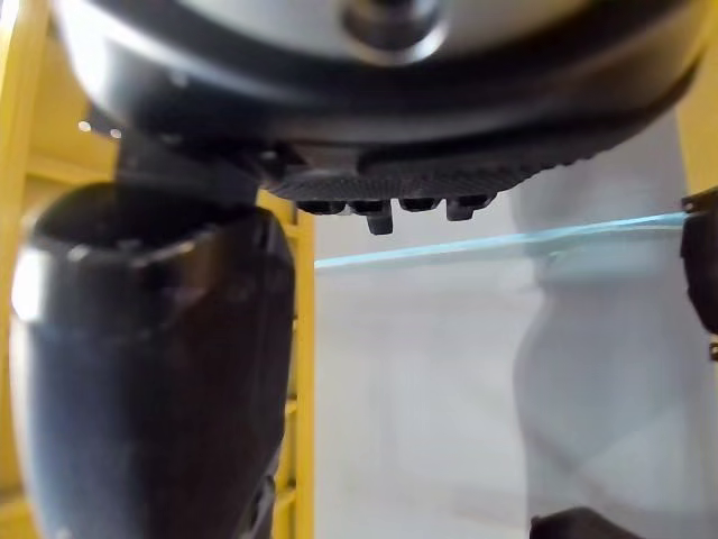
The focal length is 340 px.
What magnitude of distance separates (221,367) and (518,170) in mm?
65

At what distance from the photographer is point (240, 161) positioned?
0.199 feet

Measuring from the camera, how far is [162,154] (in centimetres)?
5.7

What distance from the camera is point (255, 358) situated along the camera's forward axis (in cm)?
6.3

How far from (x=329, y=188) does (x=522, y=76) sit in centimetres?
4.0

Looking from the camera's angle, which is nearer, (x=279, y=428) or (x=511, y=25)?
(x=511, y=25)

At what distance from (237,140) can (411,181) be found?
0.04 meters

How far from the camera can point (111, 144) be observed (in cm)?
17.8

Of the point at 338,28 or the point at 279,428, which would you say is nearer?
the point at 338,28

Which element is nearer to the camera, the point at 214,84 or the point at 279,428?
the point at 214,84

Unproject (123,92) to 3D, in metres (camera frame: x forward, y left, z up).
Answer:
(0.051, 0.037, 0.028)

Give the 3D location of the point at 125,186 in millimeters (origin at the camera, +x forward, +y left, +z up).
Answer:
(55, 39, 15)

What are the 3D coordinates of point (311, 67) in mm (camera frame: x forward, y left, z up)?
(48, 8, 29)

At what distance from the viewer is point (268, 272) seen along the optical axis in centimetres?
6.5

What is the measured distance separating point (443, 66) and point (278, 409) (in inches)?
2.73

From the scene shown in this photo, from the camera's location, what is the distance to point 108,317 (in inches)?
1.74

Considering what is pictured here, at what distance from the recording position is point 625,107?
0.05 metres

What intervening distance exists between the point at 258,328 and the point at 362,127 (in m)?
0.04

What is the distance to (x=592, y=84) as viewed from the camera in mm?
50

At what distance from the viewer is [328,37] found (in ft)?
0.15
